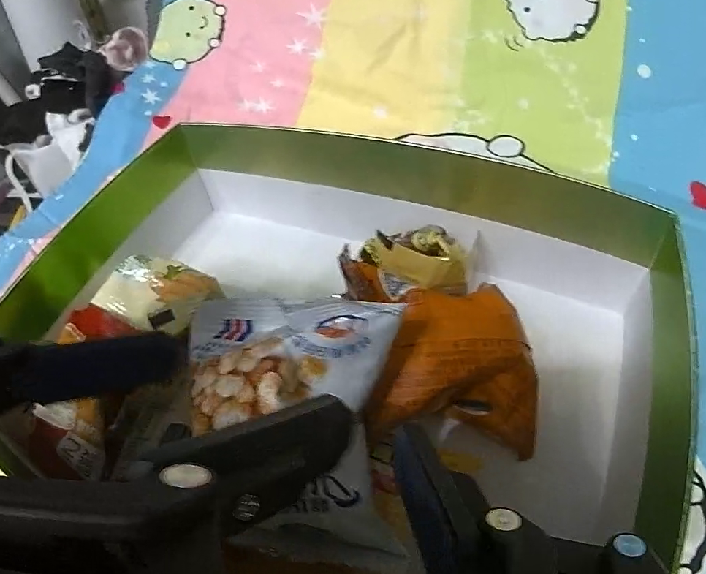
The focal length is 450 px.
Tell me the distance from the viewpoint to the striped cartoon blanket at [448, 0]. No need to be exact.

12 inches

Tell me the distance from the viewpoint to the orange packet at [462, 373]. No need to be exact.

5 inches

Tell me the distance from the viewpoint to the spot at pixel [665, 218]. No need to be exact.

6 inches

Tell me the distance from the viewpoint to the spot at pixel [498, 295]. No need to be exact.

6 inches

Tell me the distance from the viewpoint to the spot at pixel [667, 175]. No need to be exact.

11 inches

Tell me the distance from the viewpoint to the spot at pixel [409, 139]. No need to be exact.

13 inches

